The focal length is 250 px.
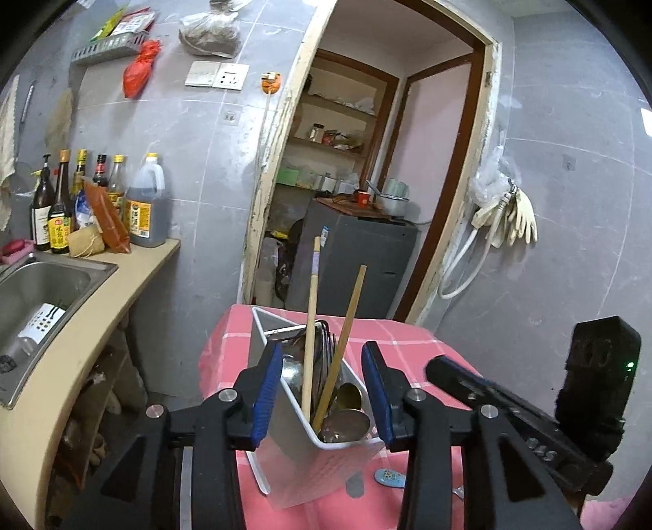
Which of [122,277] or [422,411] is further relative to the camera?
[122,277]

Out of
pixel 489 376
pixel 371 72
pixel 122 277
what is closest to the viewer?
pixel 122 277

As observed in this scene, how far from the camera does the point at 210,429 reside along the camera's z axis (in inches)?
2.46

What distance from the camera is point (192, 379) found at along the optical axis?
898mm

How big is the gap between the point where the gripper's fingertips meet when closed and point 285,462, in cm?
8.5

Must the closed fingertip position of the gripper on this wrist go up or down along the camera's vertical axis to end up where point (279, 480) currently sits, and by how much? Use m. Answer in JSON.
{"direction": "down", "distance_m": 0.114}

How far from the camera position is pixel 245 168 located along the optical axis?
621mm

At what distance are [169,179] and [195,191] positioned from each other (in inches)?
3.60

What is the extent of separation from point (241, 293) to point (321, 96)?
5.628 feet

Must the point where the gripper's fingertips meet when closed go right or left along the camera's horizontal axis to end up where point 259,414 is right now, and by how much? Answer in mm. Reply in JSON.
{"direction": "left", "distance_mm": 22}

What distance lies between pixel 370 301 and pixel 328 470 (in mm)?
1293

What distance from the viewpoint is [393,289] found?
1.407 meters

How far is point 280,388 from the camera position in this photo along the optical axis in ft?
0.413

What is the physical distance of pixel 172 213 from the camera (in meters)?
0.619

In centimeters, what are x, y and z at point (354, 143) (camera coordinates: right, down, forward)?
(26.8, -116.6, 183.9)

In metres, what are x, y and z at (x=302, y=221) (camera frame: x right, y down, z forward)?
(-0.132, -0.422, 1.677)

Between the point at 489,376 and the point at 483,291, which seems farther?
the point at 483,291

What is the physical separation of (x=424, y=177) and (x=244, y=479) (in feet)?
5.061

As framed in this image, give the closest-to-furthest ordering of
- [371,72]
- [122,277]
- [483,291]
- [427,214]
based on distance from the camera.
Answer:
[122,277], [483,291], [427,214], [371,72]

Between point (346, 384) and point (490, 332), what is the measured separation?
84.2cm

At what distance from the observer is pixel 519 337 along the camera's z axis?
2.094 ft

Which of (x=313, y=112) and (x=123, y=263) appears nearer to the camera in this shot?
(x=123, y=263)

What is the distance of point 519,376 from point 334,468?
0.830 metres

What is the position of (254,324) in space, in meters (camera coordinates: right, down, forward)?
(-0.047, 0.028, 0.169)

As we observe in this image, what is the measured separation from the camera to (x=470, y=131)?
0.742 metres

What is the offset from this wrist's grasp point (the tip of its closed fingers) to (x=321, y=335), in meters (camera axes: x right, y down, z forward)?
(0.000, 0.008, 0.073)

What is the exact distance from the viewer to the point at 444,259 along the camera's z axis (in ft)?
2.965
